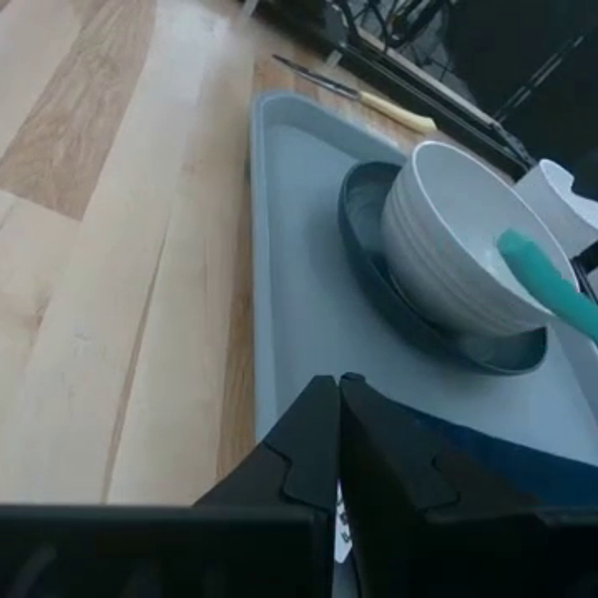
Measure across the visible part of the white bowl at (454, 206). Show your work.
Actual size: about 12.8 cm
Opposite edges: (397, 181), (542, 325)
Apparent size = sqrt((542 - 397)^2 + (325 - 181)^2) = 204 px
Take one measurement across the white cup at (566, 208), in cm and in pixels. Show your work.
Actual size: about 8.1 cm
Opposite edges: (534, 168), (594, 242)
Apparent size = sqrt((594 - 534)^2 + (242 - 168)^2) = 95 px
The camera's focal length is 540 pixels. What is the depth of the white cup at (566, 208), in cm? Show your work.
Depth = focal length * actual size / apparent size = 540 * 8.1 / 95 = 46.0 cm
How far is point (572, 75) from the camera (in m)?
3.49
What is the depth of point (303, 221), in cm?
37.8
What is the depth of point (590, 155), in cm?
27.2
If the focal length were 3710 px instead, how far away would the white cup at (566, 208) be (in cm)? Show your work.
Depth = focal length * actual size / apparent size = 3710 * 8.1 / 95 = 316.3 cm
